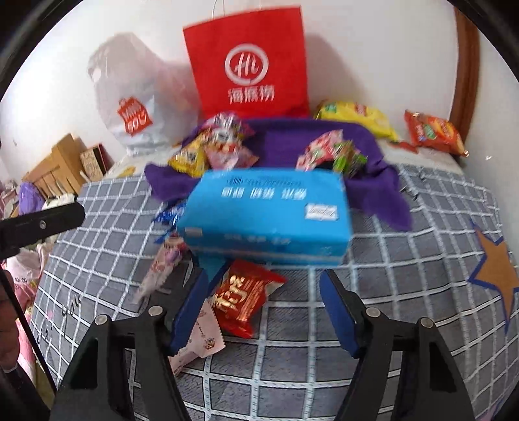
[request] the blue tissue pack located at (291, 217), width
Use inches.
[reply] 3.7 inches
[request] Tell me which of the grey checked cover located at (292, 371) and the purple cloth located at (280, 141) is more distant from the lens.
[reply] The purple cloth
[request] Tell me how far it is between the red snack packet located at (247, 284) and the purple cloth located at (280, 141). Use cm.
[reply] 28.3 centimetres
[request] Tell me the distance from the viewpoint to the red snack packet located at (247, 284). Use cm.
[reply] 16.3 centimetres
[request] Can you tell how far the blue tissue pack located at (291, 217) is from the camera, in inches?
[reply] 6.4 inches
